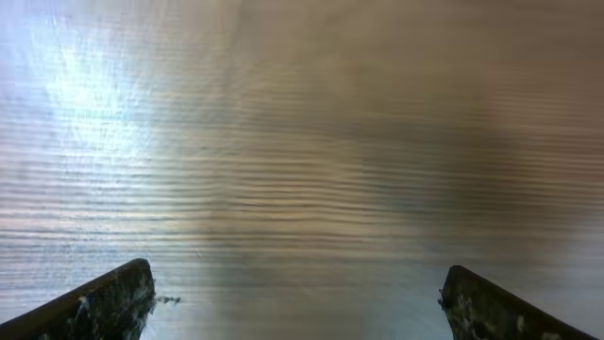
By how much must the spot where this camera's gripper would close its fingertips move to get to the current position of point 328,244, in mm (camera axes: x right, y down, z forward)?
(13, -1, 40)

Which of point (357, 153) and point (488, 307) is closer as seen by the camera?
point (488, 307)

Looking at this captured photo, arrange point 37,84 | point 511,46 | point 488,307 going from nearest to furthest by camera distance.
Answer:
point 488,307 < point 37,84 < point 511,46

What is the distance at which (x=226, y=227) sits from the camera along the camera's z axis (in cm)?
12.9

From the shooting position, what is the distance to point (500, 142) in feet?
0.46

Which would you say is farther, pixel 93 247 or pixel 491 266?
pixel 491 266

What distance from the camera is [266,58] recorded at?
0.12 meters

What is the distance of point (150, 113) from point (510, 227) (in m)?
0.17

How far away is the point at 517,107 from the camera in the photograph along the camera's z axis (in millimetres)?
139

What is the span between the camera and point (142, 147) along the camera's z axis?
123 millimetres

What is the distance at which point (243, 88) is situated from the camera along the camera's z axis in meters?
0.12

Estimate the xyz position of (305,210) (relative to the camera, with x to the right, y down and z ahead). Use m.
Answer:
(0.001, 0.017, 0.133)

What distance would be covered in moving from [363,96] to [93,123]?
0.360 ft

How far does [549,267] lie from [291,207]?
13.2cm

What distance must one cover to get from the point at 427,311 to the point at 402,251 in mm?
33

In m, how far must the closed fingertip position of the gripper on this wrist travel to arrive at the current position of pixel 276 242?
0.04

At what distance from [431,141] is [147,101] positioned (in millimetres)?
121

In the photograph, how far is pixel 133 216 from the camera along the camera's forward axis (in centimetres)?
12.5

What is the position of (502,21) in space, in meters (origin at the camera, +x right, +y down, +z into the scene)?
(0.089, -0.067, 0.135)

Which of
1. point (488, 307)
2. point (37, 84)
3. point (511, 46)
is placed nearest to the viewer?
point (488, 307)

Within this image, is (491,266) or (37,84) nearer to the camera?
(37,84)

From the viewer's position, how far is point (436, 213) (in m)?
0.14

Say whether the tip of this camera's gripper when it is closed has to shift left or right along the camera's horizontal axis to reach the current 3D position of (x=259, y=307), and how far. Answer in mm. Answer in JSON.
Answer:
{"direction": "left", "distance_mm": 18}

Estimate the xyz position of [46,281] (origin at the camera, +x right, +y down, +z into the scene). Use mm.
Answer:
(-104, 45, 123)

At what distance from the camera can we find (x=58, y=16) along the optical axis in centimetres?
11.5

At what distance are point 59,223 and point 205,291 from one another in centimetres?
6.4

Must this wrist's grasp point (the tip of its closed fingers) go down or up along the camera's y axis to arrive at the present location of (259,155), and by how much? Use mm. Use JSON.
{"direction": "up", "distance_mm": 40}
